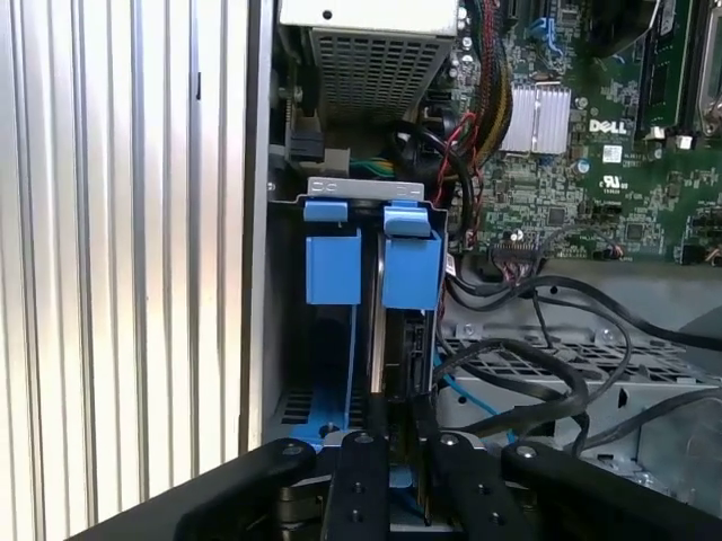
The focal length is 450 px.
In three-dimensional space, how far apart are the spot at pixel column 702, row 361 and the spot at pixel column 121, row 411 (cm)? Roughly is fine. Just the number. 40
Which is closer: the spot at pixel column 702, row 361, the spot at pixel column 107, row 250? spot at pixel column 702, row 361
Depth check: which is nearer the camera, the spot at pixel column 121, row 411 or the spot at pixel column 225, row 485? spot at pixel column 225, row 485
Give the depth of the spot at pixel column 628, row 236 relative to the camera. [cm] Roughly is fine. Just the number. 31
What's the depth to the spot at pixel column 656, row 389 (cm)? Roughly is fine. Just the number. 24
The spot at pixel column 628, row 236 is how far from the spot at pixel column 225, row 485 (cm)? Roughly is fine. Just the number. 32
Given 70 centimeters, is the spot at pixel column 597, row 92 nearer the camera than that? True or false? True
